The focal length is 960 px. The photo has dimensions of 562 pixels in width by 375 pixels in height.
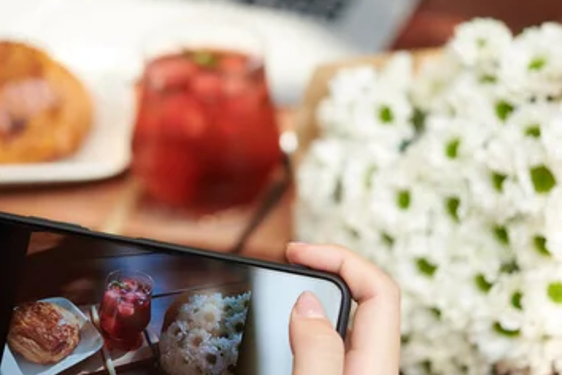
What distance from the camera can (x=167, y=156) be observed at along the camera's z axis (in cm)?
72

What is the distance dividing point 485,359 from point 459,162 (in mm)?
125

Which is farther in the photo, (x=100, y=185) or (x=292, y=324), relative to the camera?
(x=100, y=185)

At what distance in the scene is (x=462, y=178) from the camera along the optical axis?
62 centimetres

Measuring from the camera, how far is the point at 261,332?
526 millimetres

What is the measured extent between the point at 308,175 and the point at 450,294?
0.44 feet

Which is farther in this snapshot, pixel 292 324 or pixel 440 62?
pixel 440 62

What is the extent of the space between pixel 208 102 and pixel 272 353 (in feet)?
0.82

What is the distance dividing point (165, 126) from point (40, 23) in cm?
29

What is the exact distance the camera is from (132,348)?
52 cm

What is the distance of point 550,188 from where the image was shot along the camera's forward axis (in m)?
0.59

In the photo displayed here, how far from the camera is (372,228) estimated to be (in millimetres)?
640

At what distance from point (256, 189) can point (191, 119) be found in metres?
0.08

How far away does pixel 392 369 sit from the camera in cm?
51

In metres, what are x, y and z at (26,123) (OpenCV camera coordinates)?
(-0.20, -0.05, 0.74)

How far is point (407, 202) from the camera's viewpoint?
2.09ft

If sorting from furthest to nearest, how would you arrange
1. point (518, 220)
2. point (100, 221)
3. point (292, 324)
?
point (100, 221) → point (518, 220) → point (292, 324)

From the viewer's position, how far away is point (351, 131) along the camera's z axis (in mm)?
678

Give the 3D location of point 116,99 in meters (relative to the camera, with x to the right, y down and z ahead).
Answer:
(-0.14, -0.08, 0.81)

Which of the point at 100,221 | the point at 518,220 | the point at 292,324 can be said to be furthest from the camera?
the point at 100,221

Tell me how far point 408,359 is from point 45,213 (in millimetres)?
299

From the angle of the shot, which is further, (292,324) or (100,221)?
(100,221)

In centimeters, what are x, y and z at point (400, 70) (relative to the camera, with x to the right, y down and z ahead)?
(9, -8, 70)
